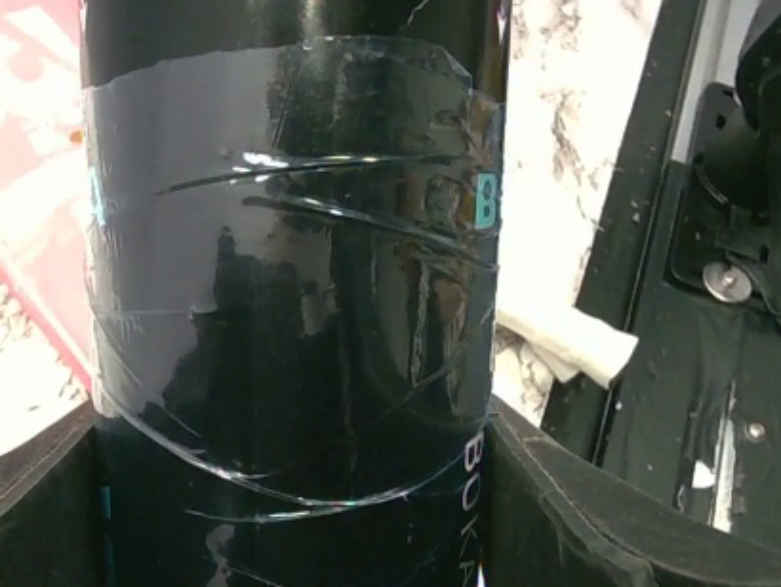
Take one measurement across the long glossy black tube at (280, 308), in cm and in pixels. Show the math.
Real size ≈ 5.8 cm
Edges: (96, 308), (492, 308)
Size in pixels = 492 − 96 = 396 px
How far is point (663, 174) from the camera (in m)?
0.51
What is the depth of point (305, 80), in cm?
8.9
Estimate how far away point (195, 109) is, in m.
0.09
